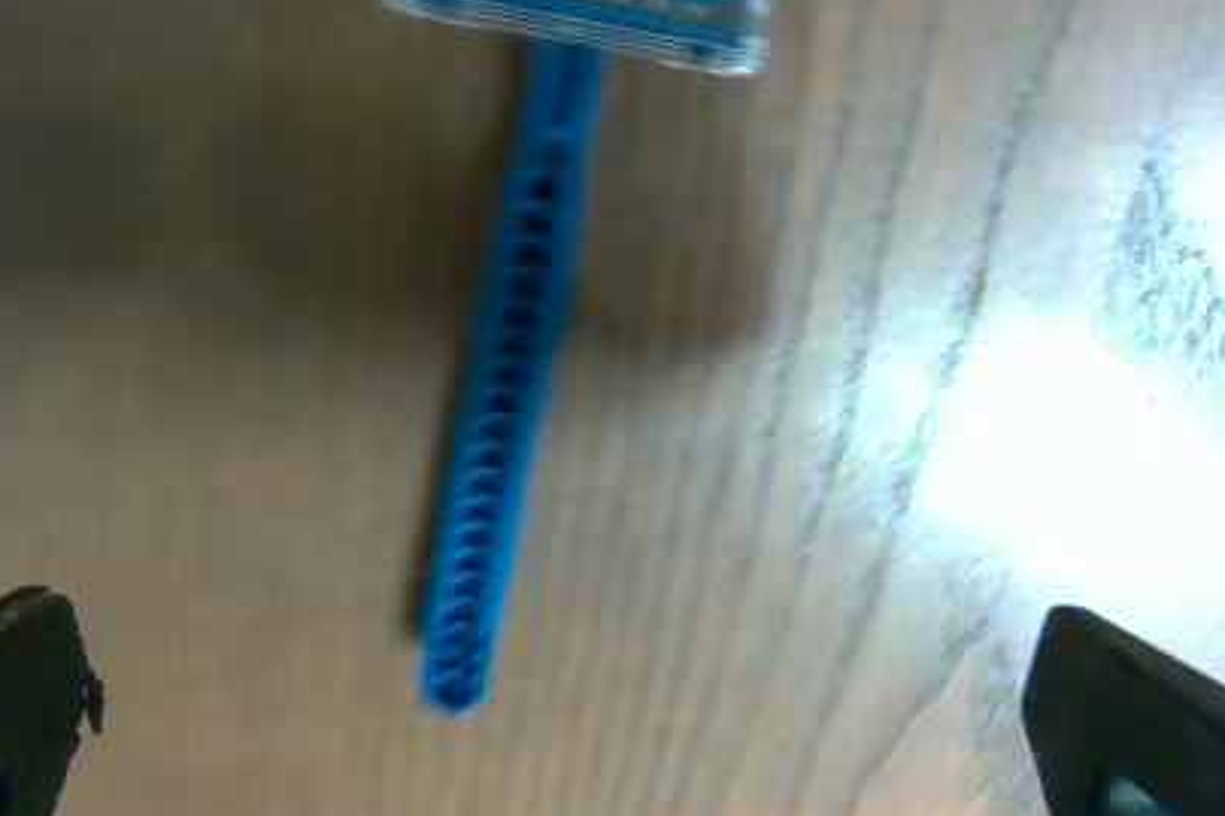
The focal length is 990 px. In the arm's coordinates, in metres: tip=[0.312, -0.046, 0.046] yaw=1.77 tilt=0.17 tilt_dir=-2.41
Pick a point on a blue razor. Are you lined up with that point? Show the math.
Blue razor: at (589, 4)
Where the gripper would land: (576, 448)
Error right in the image ≈ 0.001 m
Error up in the image ≈ 0.063 m
Image right, in the arm's axes = (cos(yaw), sin(yaw)) = (cos(1.77), sin(1.77)) = (-0.198, 0.980)
Image up, in the arm's axes = (-sin(yaw), cos(yaw)) = (-0.980, -0.198)
Move = error right * image right + error up * image up = 0.001 * (-0.198, 0.980) + 0.063 * (-0.980, -0.198) = (-0.062, -0.011) m
Target = tip + move = (0.312, -0.046) + (-0.062, -0.011) = (0.250, -0.057) m
Length of the move = sqrt((-0.062)^2 + (-0.011)^2) = 0.063 m
Lined up (within 0.02 m)? 0.063 >= 0.02, so no
